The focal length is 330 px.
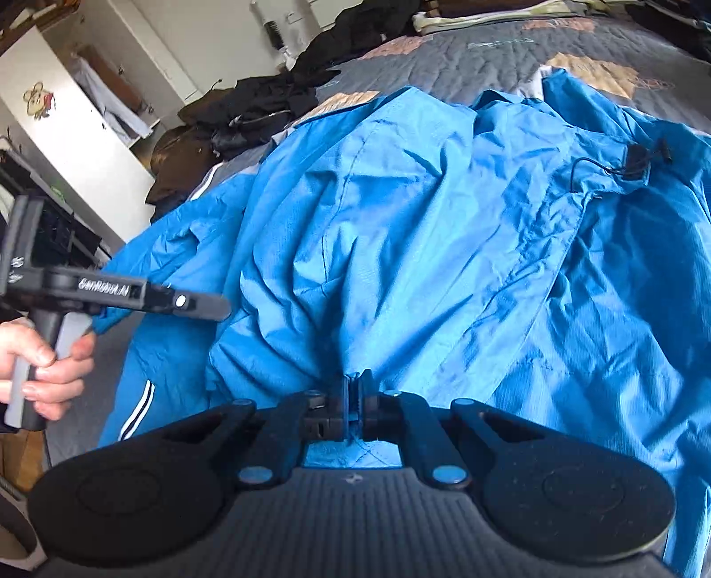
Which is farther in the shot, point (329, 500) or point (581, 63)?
point (581, 63)

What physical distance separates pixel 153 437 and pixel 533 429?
89 millimetres

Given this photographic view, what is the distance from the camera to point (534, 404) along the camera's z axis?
14.8 centimetres

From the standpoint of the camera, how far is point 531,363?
163 millimetres

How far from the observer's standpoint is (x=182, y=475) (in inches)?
2.00

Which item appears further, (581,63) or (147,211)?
(147,211)

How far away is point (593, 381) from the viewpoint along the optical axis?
0.139 metres

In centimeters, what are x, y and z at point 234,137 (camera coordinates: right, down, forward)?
(-28.9, -39.9, 70.9)

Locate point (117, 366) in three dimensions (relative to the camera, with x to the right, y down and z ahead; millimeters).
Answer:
(-354, 99, 401)

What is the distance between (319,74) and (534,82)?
85.2 cm

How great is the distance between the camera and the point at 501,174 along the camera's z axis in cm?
21.4

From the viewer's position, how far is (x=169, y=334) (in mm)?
292

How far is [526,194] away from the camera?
0.686ft

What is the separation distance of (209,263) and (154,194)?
3.165 ft

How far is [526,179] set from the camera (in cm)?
21.3

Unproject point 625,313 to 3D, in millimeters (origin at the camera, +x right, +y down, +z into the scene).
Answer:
(164, 8, 148)

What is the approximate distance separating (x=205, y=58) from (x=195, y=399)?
2368 millimetres

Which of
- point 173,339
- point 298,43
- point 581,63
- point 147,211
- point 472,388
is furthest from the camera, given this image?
point 147,211

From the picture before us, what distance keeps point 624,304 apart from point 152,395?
0.395 metres

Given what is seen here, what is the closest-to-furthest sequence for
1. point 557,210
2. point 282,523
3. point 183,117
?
point 282,523, point 557,210, point 183,117

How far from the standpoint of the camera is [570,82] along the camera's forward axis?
23.4 cm

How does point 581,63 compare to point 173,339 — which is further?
point 581,63
